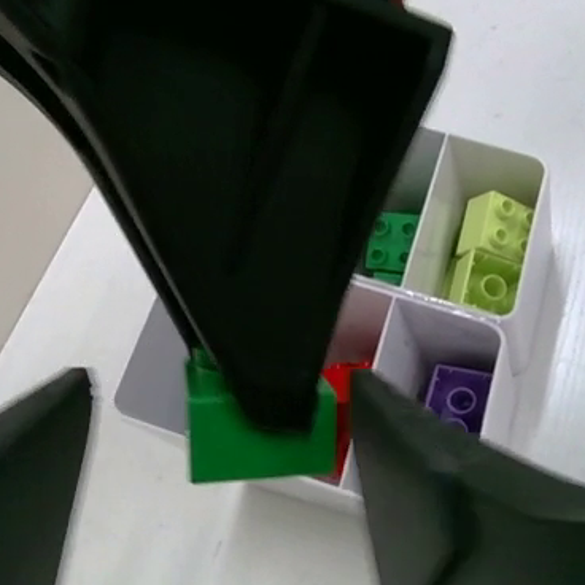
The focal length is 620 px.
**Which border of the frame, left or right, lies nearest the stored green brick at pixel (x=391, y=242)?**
Right

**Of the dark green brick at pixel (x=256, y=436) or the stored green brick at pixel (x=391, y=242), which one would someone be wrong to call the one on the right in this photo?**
The dark green brick

